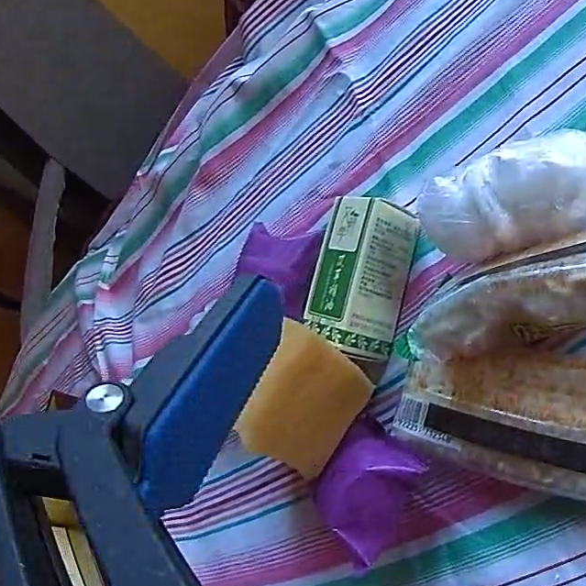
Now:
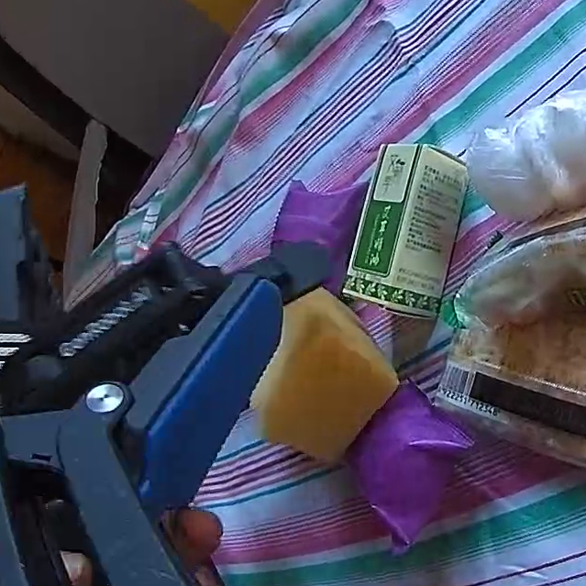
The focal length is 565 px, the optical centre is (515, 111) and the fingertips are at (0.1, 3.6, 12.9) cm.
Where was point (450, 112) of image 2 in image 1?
[403, 161]
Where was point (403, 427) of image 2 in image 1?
[363, 456]
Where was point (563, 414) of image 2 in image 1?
[512, 440]
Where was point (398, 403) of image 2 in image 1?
[357, 435]
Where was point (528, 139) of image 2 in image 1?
[475, 187]
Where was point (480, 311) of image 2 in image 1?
[431, 344]
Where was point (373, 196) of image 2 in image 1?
[328, 245]
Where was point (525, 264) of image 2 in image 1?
[471, 300]
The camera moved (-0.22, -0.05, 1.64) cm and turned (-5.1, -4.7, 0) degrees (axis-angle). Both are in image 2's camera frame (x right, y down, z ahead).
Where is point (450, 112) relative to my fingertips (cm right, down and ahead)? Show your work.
Match in image 1: (403, 161)
Lens distortion: small
Corrected for the turn = (403, 161) rotated by (5.1, 4.7, 0) degrees = (451, 110)
Disparity in y = 110 - 112 = -2 px, too small to triangulate
Depth by eye ≈ 27.5 cm
Right of the camera = (x - centre x) × depth / focal length = (450 - 515) × 27.5 / 565 = -3.2 cm
Down from the camera = (y - centre y) × depth / focal length = (112 - 111) × 27.5 / 565 = 0.0 cm
From the fingertips = (right, down, depth) - fingertips = (-3.2, 0.0, 27.5) - (0.1, 3.6, 12.9) = (-3.3, -3.6, 14.6) cm
Between the fingers? no
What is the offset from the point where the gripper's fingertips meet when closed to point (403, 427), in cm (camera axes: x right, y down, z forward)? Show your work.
Match in image 1: (363, 456)
Lens distortion: too large to triangulate
Depth by eye ≈ 17.6 cm
Right of the camera ≈ -4.0 cm
Down from the camera ≈ 11.3 cm
From the fingertips = (right, down, depth) - fingertips = (-4.0, 11.3, 17.6) - (0.1, 3.6, 12.9) = (-4.1, 7.7, 4.7) cm
Between the fingers? no
